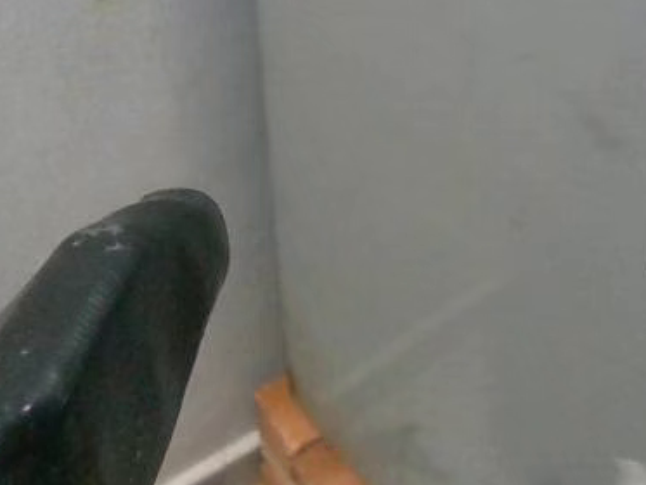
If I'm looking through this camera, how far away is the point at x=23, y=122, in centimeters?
56.1 cm

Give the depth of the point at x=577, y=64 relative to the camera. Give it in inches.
11.0 in

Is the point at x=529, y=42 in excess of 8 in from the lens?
yes

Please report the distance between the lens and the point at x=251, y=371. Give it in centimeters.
88.9 cm

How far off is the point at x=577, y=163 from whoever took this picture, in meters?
0.302 m

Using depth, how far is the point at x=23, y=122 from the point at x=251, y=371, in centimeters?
43.7 cm

